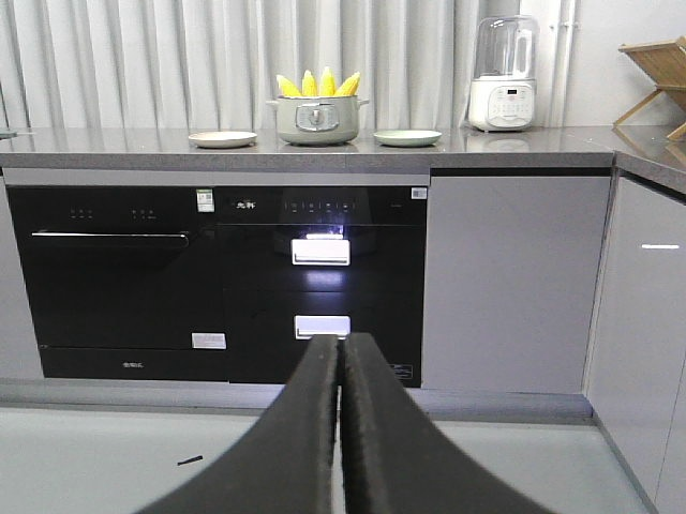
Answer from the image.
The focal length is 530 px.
The depth of the spot at pixel <670, 303> is 1.10 metres.
The camera is separated from the spot at pixel <303, 347> by 1.60 metres.
From the viewpoint of this photo, the spot at pixel <188, 273> is 1.54 metres away.
Of the two, the spot at pixel <255, 250> and the spot at pixel <552, 28>, the farther is the spot at pixel <552, 28>.
